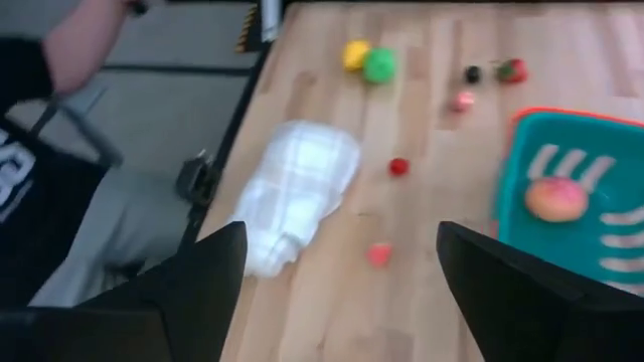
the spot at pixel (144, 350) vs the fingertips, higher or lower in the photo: lower
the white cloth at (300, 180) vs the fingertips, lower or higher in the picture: higher
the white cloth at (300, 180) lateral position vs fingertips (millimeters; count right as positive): -27
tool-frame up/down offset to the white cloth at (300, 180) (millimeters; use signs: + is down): 76
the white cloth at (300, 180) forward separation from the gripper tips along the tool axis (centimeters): 25.7
